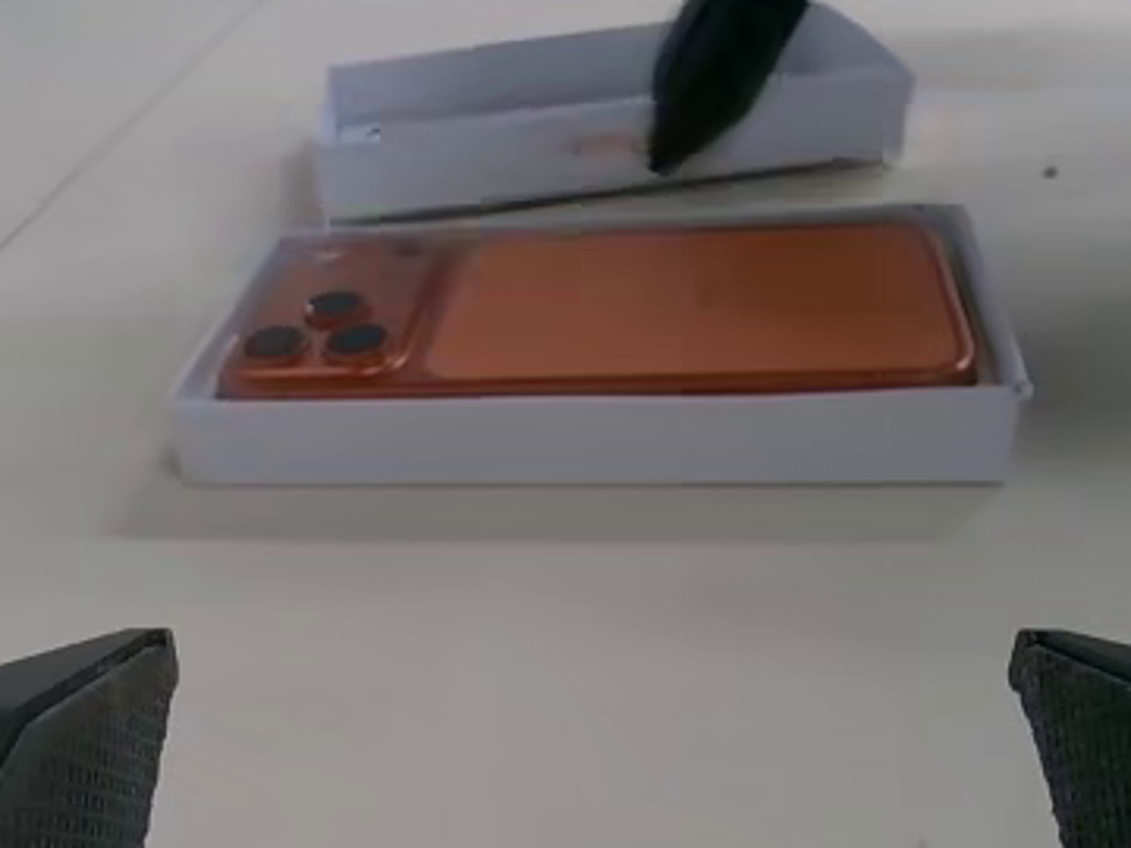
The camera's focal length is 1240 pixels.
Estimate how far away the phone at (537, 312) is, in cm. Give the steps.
Physical size ≈ 16.4 cm
Endpoints: (244, 319), (964, 303)
Size in pixels = √((964 − 244)² + (319 − 303)²) = 720 px
Depth = focal length × physical size ÷ size in pixels = 1240 × 16.4 ÷ 720 = 28.2 cm
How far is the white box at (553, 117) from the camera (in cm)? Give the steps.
Physical size ≈ 18.0 cm
Endpoints: (316, 145), (909, 77)
Size in pixels = √((909 − 316)² + (145 − 77)²) = 597 px
Depth = focal length × physical size ÷ size in pixels = 1240 × 18.0 ÷ 597 = 37.4 cm
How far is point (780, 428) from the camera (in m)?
0.249
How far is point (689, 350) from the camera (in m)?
0.262
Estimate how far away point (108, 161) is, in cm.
48.4
